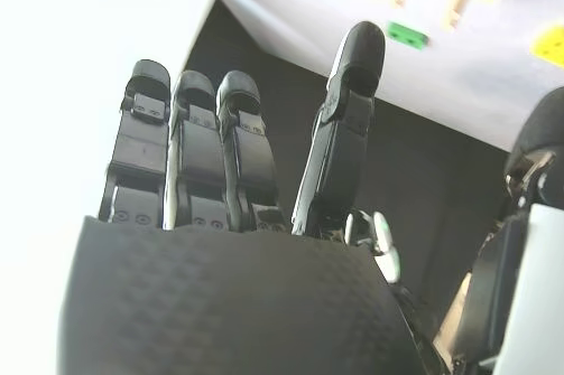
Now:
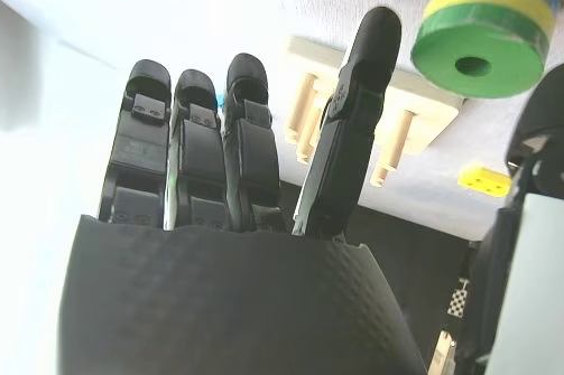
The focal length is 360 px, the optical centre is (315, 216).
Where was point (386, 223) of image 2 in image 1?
[434, 133]
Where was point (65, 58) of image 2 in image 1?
out of view
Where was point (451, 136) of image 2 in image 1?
out of view
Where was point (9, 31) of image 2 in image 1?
out of view
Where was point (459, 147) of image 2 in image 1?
out of view
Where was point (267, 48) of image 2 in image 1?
out of view
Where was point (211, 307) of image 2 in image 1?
on the gripper
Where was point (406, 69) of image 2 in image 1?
out of view
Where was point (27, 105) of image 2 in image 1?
out of view
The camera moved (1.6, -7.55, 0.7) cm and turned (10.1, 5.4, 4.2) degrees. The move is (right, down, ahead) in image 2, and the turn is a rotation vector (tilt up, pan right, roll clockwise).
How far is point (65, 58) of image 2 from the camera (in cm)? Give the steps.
Match in image 1: out of view, so can't triangulate
Depth by eye ≈ 36.3 cm
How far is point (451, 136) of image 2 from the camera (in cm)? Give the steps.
Match in image 1: out of view, so can't triangulate
Depth by eye ≈ 28.2 cm
